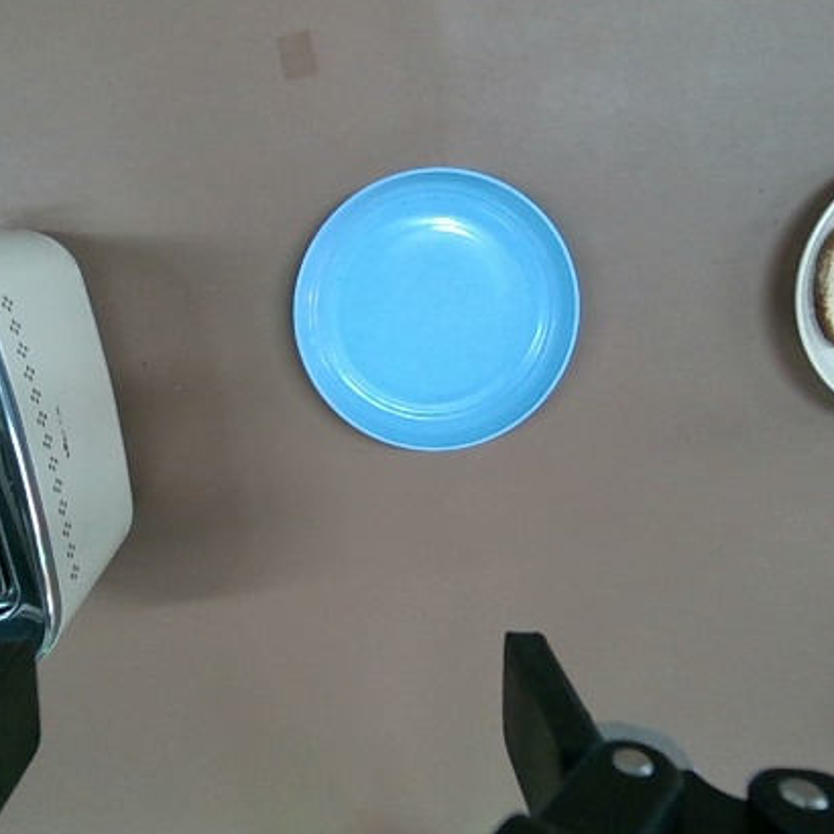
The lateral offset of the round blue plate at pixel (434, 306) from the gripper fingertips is 9 cm right.
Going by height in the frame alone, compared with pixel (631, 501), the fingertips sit lower.
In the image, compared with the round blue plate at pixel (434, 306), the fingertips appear lower.
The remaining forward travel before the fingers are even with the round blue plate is 41 cm.
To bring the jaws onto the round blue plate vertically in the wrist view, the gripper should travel 6 cm up.
